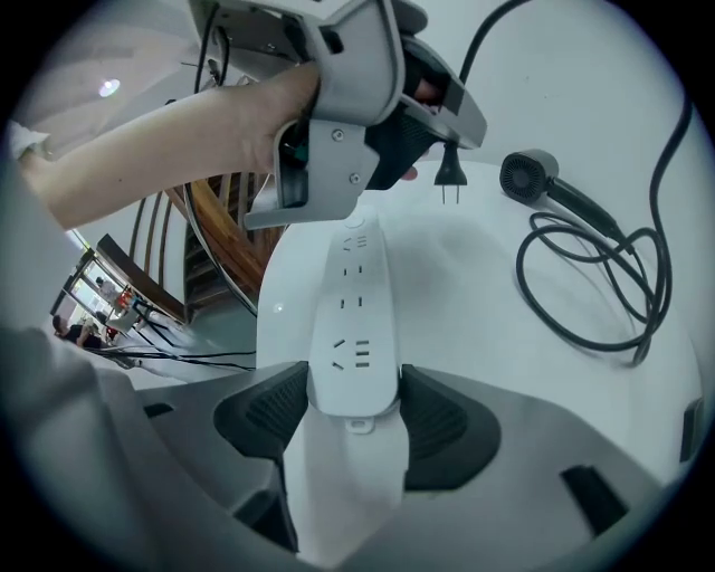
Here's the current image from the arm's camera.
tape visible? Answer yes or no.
no
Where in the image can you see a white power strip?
(355, 325)
